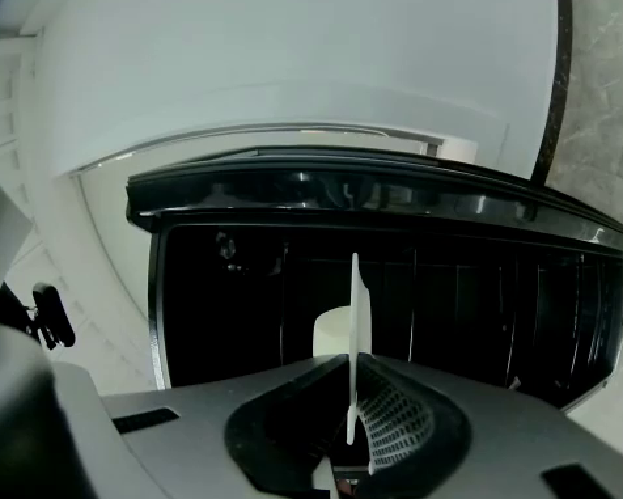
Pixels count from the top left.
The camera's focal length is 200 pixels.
Could you estimate how far the point at (x=515, y=119) is from the camera? Answer in millimetres.
Answer: Around 372 millimeters.
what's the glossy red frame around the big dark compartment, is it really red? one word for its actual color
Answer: Black
From where this photo was taken, how far away is the point at (x=271, y=168)? Answer in millimetres.
Answer: Around 183 millimeters.
Of the point at (x=276, y=117) and the point at (x=432, y=93), which lies nearer to the camera?
Answer: The point at (x=432, y=93).
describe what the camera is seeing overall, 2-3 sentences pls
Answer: A wide-angle view with a grey gripper at the bottom, its dark-lined jaws around a thin, pale, flat piece seen edge-on. Behind it is a big black open-fronted unit or compartment with a glossy frame and thin vertical lines inside. The surroundings are mostly pale walls or panels, with a grey marbled surface at the top right.
Which has more distance from the camera: the point at (x=246, y=105) or the point located at (x=482, y=311)?
Answer: The point at (x=246, y=105).
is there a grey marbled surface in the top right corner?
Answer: Yes, there is.
